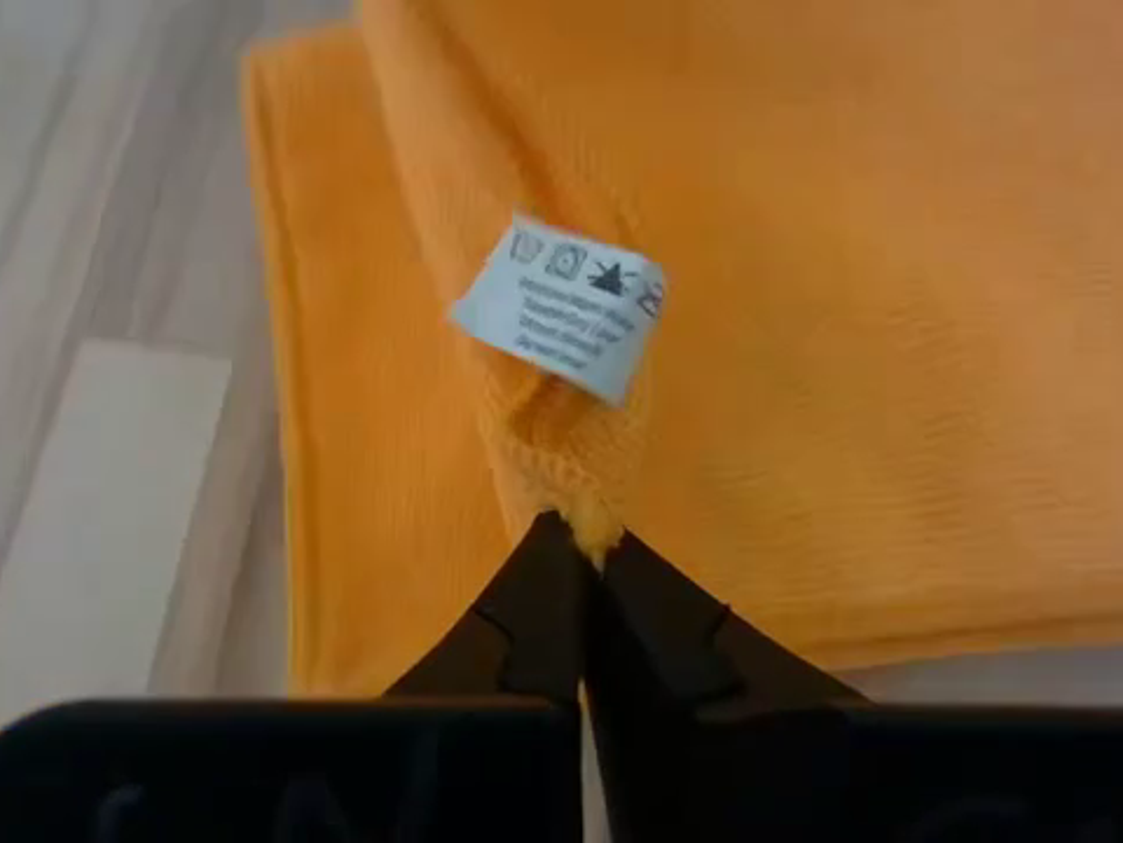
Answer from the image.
Query: Which half of the photo could be discarded by mistake without losing the part of the orange cloth near (925, 448), right or left?
Result: left
Query: Hit the orange cloth near (925, 448) from its right side, as seen in the image: would it move toward the picture's middle?
Result: yes
